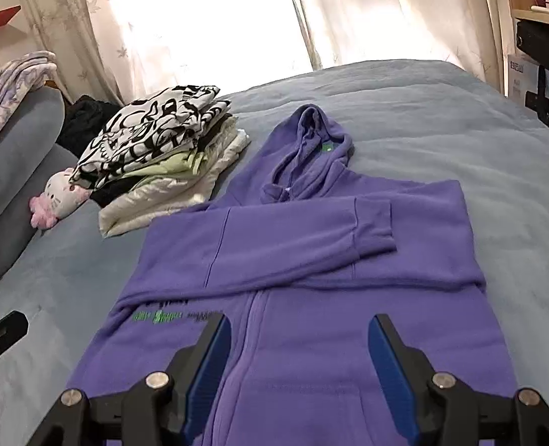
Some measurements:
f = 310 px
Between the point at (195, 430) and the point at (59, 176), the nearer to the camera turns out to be the point at (195, 430).
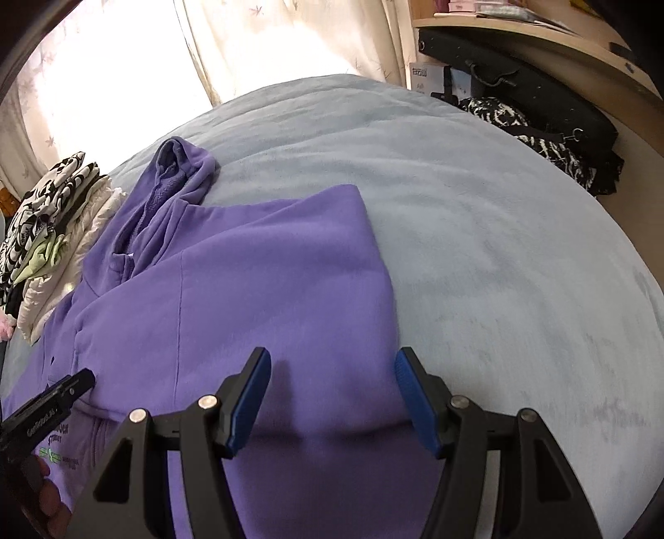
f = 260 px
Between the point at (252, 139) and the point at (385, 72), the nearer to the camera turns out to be the point at (252, 139).
